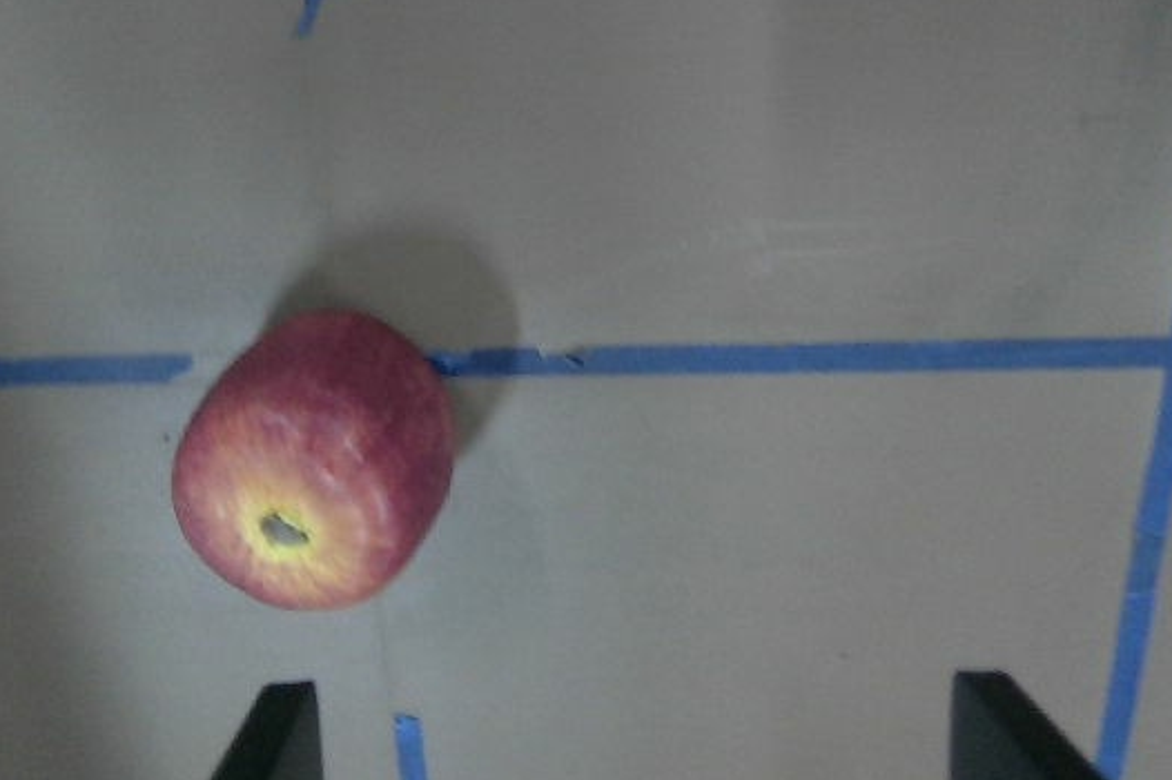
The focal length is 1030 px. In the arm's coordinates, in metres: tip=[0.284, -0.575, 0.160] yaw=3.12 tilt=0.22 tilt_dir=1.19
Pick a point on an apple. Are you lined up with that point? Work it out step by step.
Apple: at (313, 464)
Going straight down, the gripper lands at: (635, 360)
Error right in the picture ≈ -0.082 m
Error up in the picture ≈ -0.008 m
Picture right, in the arm's axes = (cos(yaw), sin(yaw)) = (cos(3.12), sin(3.12)) = (-1.000, 0.022)
Picture up, in the arm's axes = (-sin(yaw), cos(yaw)) = (-0.022, -1.000)
Move = error right × picture right + error up × picture up = -0.082 × (-1.000, 0.022) + (-0.008) × (-0.022, -1.000) = (0.082, 0.006) m
Goal = tip + move = (0.284, -0.575) + (0.082, 0.006) = (0.366, -0.569) m
Distance to move = √(0.082² + 0.006²) = 0.082 m
Lined up (within 0.02 m)? 0.082 ≥ 0.02, so no
